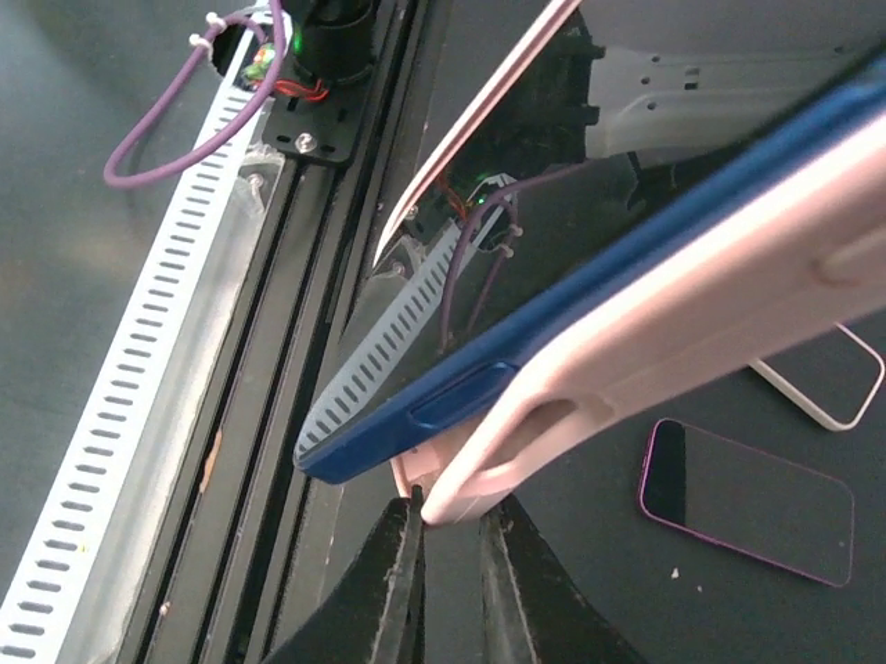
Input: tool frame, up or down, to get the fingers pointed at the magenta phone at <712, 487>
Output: down
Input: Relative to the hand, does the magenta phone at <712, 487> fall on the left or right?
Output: right
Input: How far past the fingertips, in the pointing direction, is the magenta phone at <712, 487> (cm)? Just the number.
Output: 21.5
